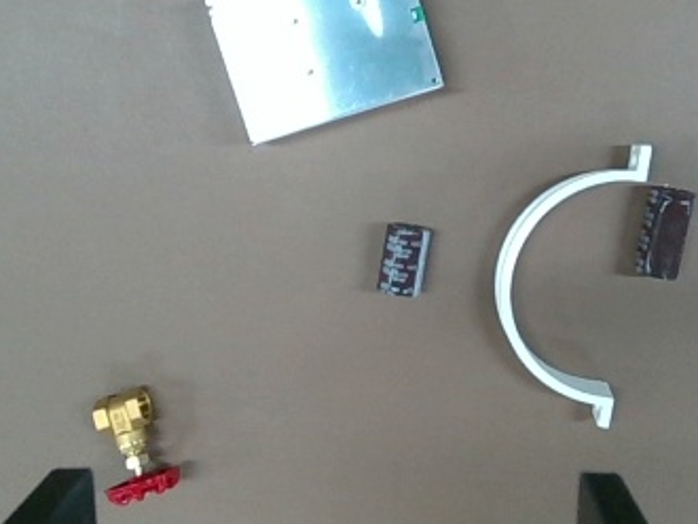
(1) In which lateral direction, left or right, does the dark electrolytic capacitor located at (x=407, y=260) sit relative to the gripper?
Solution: right
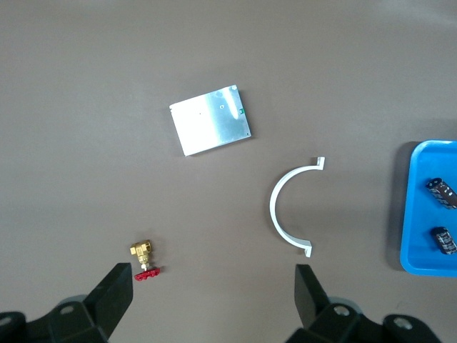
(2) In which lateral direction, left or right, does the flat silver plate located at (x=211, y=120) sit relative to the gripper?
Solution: left
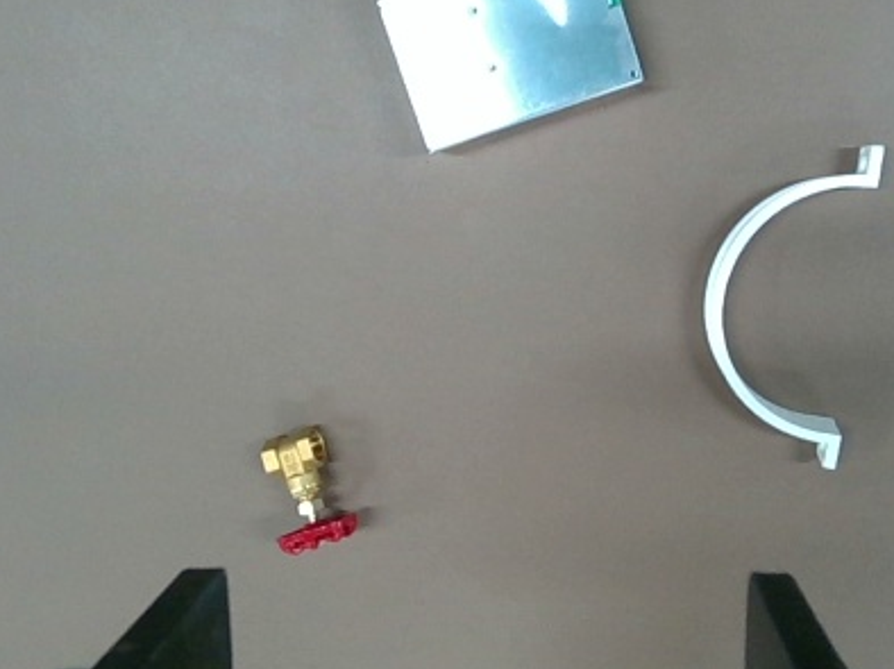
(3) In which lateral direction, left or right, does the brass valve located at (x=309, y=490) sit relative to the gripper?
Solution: left
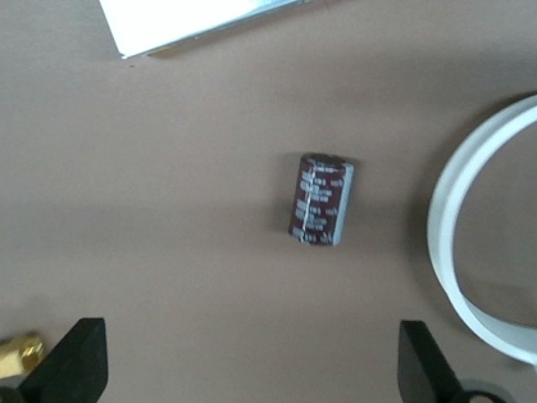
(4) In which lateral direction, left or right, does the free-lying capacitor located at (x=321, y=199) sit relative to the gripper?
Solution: right
